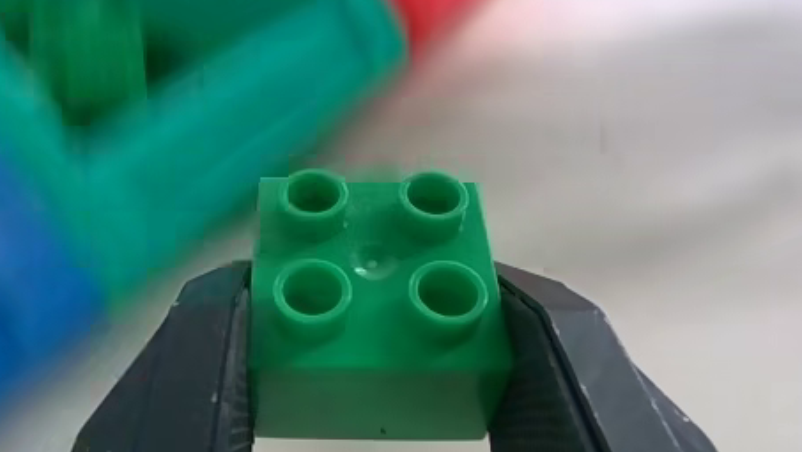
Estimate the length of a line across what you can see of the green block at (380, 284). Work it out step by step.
Actual span ≈ 3.6 cm
Opposite edges: (378, 438), (382, 183)
Span in the image = √((382 − 378)² + (438 − 183)²) = 255 px
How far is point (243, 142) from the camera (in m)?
0.17
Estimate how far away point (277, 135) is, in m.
0.17
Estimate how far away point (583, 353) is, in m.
0.07
